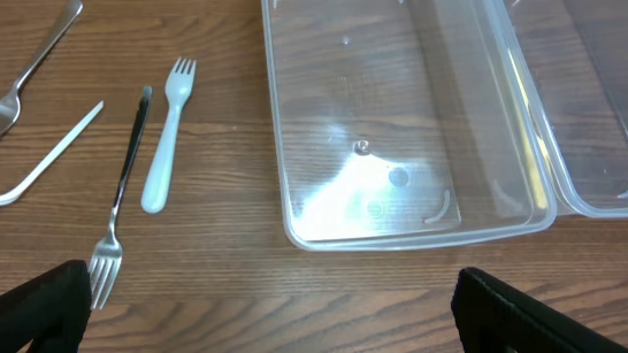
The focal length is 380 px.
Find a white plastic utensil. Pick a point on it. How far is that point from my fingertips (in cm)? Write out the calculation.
Where the fingertips would meet: pixel (269, 279), depth ≈ 9.5 cm
White plastic utensil: pixel (178, 84), depth ≈ 36.3 cm
Ahead = object depth - fingertip depth = 36.3 - 9.5 = 26.8 cm
Right of the fingertips ≈ -9.1 cm
Down from the fingertips ≈ -9.5 cm
Distance = √(ahead² + right² + down²) = √(26.8² + (-9.1)² + (-9.5)²) = 29.9 cm
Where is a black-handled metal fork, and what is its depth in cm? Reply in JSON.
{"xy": [107, 250], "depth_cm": 31.5}
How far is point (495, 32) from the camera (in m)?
0.291
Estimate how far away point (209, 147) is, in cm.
35.2
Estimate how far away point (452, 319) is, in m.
0.311
